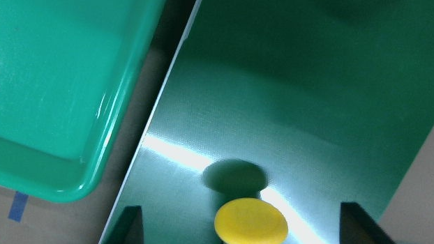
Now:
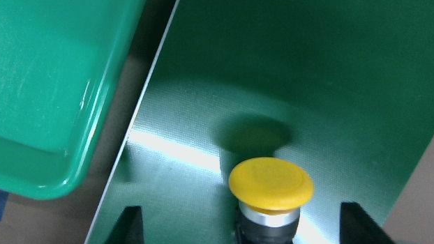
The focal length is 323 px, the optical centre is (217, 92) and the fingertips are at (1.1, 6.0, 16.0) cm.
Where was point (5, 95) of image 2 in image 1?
[27, 107]
